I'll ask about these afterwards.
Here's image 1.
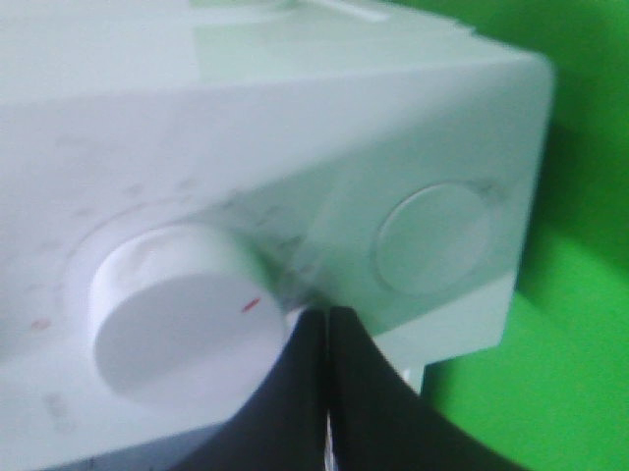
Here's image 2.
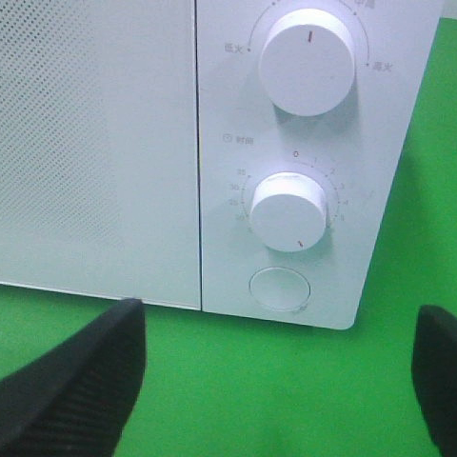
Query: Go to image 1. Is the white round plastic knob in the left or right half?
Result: left
